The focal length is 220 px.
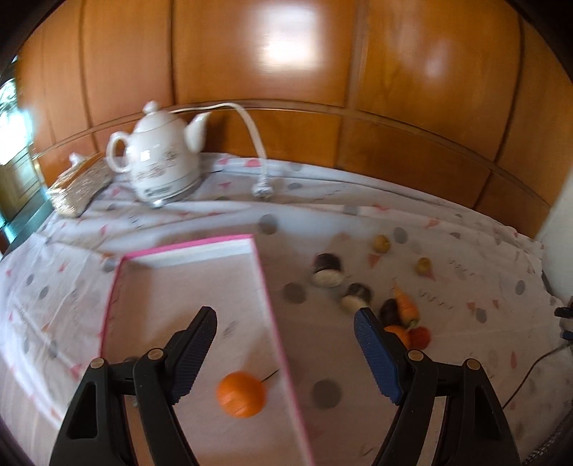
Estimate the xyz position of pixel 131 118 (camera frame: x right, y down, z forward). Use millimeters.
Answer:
(-417, -356, 408)

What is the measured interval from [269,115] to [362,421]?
1.634 feet

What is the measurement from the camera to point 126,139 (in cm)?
30.5

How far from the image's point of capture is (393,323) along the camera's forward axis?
21.1 cm

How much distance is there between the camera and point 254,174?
0.442 metres

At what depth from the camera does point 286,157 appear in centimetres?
44.1

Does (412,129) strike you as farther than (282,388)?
Yes

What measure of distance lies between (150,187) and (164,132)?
0.104 metres

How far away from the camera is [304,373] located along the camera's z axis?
0.188 metres

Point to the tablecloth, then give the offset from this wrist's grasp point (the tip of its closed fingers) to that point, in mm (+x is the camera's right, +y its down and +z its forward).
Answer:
(322, 222), offset (58, -76, 199)

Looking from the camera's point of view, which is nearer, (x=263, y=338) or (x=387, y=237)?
(x=263, y=338)

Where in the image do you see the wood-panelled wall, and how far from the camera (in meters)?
(322, 108), 0.359 meters

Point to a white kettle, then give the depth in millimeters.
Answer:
(161, 161), 317 millimeters

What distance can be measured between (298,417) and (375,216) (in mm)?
308

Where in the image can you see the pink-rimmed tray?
(266, 287)

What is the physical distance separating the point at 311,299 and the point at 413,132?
381 millimetres

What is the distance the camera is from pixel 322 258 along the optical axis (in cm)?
25.7

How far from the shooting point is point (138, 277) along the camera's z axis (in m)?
0.249

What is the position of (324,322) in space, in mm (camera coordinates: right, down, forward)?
(43, 79, 230)

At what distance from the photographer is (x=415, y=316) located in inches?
7.68

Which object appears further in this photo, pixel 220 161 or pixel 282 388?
pixel 220 161
